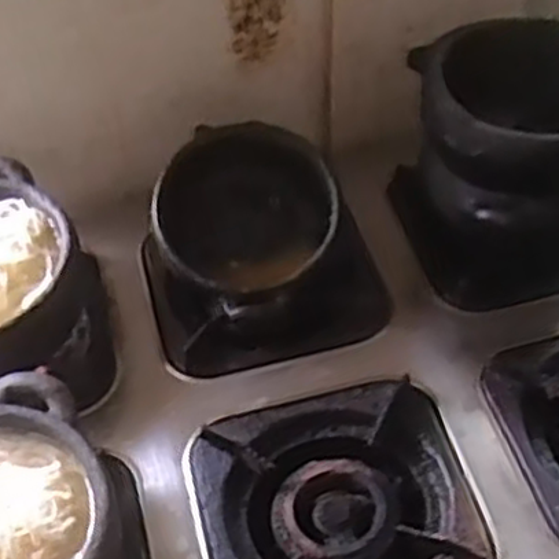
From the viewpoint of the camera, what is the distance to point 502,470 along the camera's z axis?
598 mm

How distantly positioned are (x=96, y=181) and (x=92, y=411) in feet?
0.810

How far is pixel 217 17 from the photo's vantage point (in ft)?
2.560

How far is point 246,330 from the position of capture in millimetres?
699

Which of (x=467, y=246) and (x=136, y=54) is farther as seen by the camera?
(x=136, y=54)

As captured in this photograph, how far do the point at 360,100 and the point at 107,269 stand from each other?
305 millimetres

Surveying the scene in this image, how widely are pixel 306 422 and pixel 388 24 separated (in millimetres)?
377

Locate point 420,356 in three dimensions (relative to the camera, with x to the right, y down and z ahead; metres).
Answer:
(0.112, 0.062, 0.697)

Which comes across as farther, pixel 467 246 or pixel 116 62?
pixel 116 62

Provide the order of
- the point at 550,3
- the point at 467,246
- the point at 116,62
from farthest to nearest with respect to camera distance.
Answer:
the point at 550,3 > the point at 116,62 > the point at 467,246

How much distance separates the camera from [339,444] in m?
0.632

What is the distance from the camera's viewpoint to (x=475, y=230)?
689 millimetres

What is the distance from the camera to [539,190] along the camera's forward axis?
655 millimetres

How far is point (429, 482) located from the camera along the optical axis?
60.7 cm

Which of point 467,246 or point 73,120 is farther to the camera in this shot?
point 73,120

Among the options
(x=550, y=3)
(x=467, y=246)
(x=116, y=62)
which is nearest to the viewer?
(x=467, y=246)

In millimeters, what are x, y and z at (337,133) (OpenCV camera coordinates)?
(58, -138, 890)

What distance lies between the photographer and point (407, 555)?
57.2 centimetres

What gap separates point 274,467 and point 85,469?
140mm

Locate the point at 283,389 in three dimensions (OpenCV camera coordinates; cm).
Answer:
(0.4, 8.5, 67.6)

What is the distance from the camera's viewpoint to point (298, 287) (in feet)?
2.336

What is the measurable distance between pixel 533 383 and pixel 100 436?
32.5 cm

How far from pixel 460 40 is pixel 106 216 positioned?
0.357m
